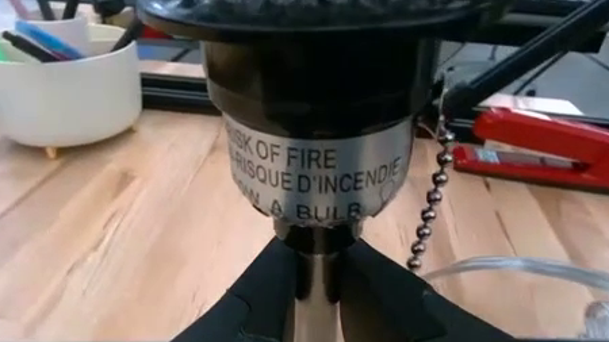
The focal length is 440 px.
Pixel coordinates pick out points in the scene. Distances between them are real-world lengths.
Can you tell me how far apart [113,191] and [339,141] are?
1.037 feet

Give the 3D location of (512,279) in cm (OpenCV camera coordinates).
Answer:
(13.9, 7.3, 30.0)

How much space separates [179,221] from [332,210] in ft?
0.871

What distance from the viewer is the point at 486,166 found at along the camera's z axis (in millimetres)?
412

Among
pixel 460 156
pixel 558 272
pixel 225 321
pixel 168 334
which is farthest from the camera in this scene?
pixel 460 156

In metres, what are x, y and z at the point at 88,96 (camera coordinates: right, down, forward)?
(-0.187, -0.064, 0.369)

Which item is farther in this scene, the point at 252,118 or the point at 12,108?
the point at 12,108

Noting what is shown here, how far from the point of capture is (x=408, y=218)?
0.345 meters

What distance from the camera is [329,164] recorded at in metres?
0.073

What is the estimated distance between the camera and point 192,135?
1.421 ft

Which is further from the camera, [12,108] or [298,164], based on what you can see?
[12,108]

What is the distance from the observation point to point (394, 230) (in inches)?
13.09

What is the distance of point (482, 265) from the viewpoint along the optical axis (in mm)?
308

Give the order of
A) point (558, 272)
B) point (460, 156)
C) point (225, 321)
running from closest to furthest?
1. point (225, 321)
2. point (558, 272)
3. point (460, 156)

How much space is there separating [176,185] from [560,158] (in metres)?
0.355

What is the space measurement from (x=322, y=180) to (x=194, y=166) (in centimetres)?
32.7

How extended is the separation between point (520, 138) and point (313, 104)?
40.4 centimetres

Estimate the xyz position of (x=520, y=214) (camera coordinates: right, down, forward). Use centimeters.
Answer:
(17.6, 3.6, 36.7)

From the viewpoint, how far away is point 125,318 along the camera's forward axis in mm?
242

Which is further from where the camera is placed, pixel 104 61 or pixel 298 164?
pixel 104 61

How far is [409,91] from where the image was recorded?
70mm

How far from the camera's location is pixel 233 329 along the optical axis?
0.201ft

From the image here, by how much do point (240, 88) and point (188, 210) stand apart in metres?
0.278
